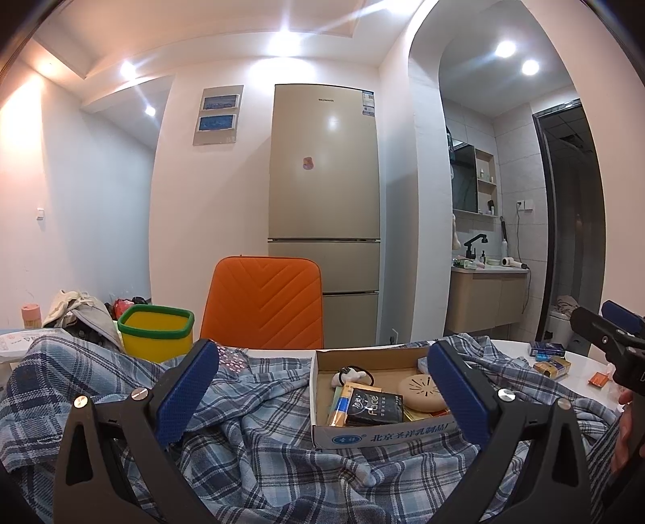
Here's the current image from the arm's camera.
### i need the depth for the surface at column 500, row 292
136 centimetres.

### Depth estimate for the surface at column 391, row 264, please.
158 centimetres.

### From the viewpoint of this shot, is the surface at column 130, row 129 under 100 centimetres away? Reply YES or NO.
NO.

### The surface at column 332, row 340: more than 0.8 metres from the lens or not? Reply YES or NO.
YES.

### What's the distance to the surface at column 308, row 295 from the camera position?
67 centimetres.

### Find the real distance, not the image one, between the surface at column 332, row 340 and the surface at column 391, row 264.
70 centimetres.

